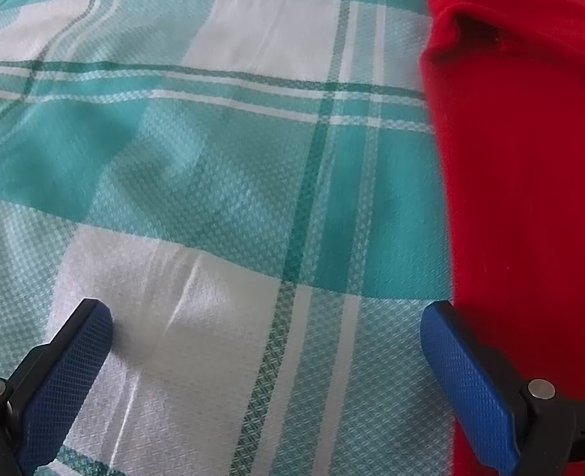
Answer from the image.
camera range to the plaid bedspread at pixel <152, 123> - 0.159 m.
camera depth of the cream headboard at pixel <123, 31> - No cream headboard in this image.
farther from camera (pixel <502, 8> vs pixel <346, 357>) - Pixel <502, 8>.
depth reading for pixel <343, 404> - 0.105 m.
